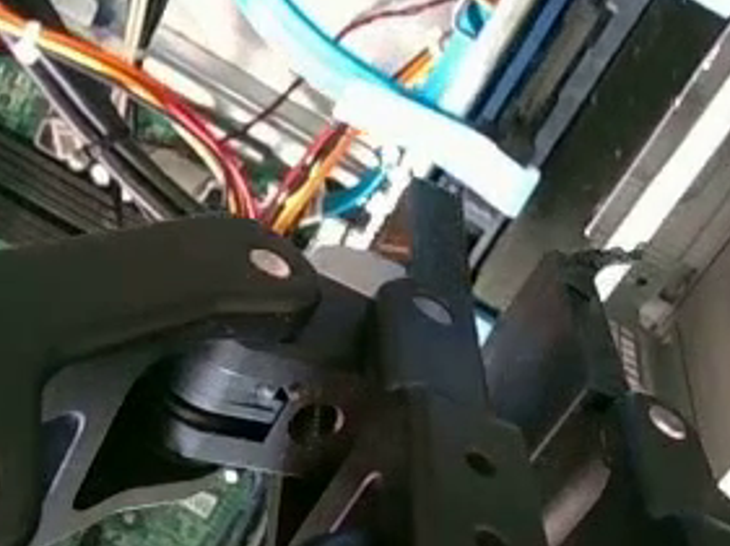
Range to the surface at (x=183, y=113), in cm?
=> Around 26.1 cm
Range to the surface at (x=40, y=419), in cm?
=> Around 7.8 cm
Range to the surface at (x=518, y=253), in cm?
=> Around 18.8 cm
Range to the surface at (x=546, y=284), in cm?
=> Around 14.9 cm
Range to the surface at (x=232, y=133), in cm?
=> Around 34.6 cm
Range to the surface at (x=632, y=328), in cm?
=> Around 34.2 cm
